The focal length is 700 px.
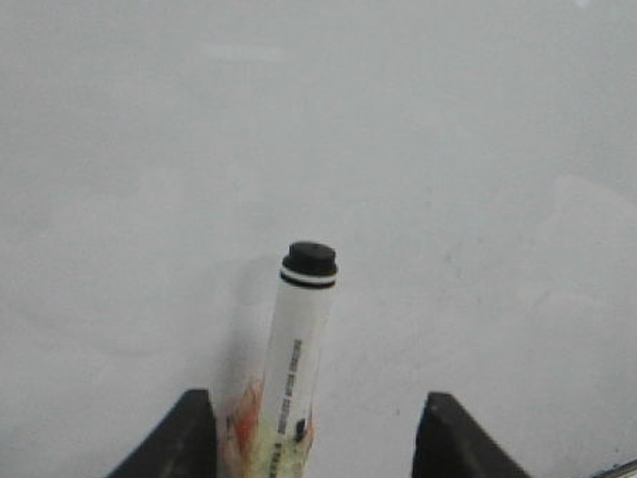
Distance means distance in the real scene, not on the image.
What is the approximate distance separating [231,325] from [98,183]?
2.34 inches

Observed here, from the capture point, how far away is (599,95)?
0.830 ft

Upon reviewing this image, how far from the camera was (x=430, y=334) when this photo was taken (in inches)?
9.82

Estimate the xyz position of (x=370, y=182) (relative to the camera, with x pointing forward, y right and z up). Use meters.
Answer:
(0.215, 0.016, 0.017)

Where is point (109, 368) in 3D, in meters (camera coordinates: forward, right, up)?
(0.192, -0.057, -0.035)

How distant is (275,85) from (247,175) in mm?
25

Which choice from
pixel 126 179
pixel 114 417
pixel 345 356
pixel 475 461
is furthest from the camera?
pixel 345 356

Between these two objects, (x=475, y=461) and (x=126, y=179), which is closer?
(x=475, y=461)

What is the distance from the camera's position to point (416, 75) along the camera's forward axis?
0.689ft

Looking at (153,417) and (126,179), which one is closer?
(126,179)

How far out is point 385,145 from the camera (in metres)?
0.213

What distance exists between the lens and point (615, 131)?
264 millimetres

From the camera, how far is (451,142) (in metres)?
0.226

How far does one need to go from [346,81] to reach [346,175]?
28 millimetres

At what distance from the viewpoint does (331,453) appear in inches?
9.70

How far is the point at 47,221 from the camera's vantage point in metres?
0.171

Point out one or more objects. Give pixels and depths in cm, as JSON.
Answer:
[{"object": "marker", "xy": [287, 419], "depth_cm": 19.3}]

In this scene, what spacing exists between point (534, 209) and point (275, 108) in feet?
0.374
